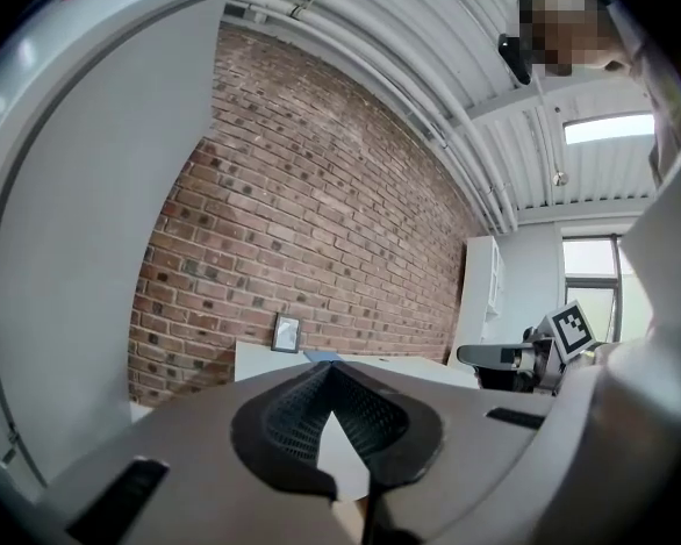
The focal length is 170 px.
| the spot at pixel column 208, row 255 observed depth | 52.8 centimetres |
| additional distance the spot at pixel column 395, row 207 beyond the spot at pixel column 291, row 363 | 49.9 centimetres |
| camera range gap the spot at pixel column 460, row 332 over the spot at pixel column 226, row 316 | 82.3 centimetres |
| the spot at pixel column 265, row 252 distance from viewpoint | 64.2 centimetres |
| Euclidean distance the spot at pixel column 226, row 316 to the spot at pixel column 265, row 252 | 28.6 centimetres |
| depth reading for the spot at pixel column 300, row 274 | 72.0 centimetres |
